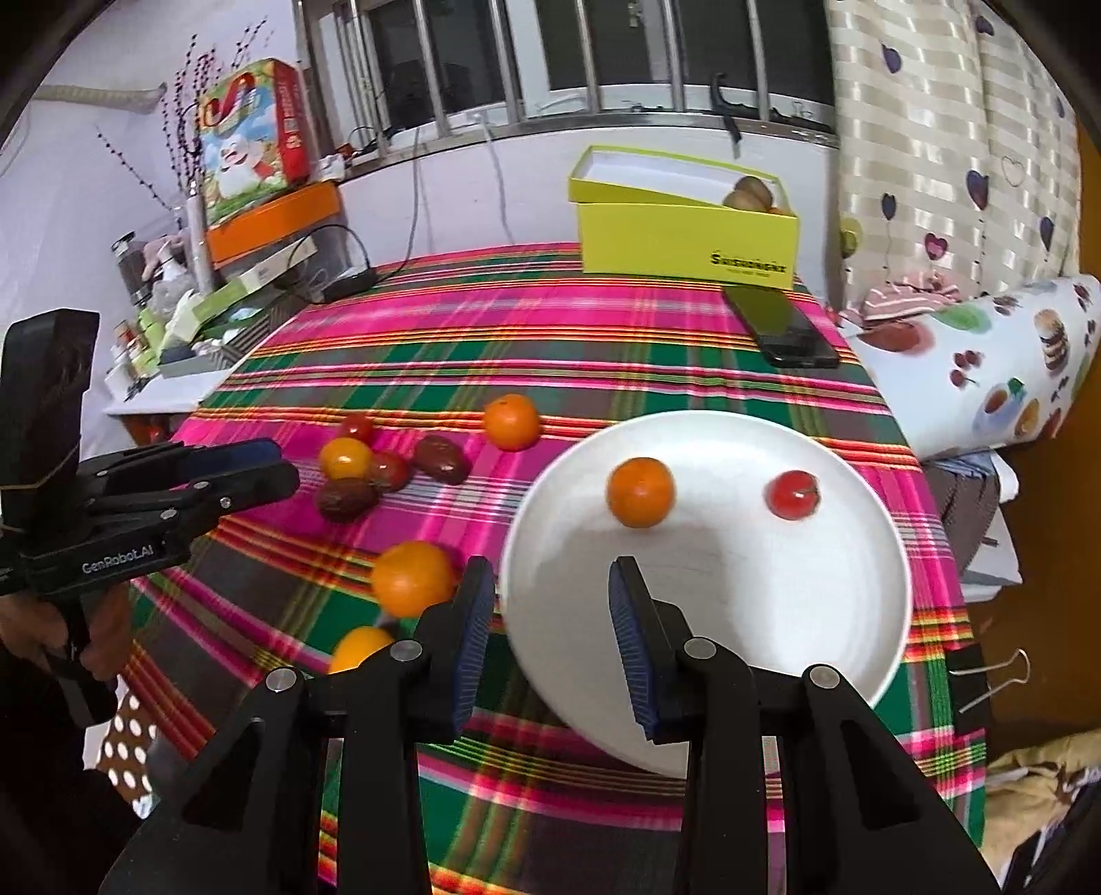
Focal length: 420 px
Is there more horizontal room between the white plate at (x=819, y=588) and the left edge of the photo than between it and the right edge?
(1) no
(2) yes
(2) yes
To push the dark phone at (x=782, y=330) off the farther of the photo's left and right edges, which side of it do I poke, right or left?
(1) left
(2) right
(2) right
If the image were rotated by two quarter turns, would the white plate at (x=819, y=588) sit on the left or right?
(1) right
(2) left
(2) left
